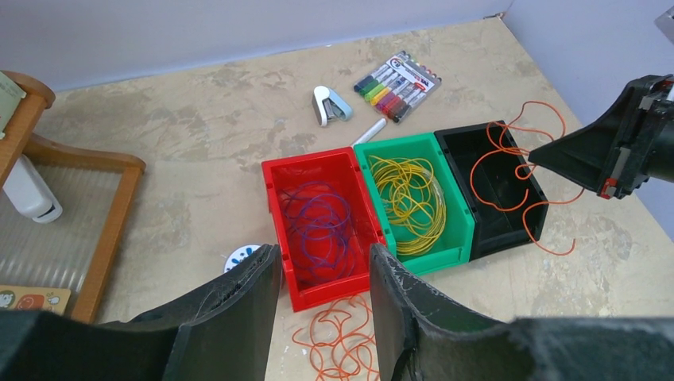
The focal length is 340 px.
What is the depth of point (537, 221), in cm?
47.1
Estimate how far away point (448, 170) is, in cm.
45.7
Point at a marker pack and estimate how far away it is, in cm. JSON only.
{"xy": [397, 87], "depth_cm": 59.5}
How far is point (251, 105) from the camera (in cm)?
54.7
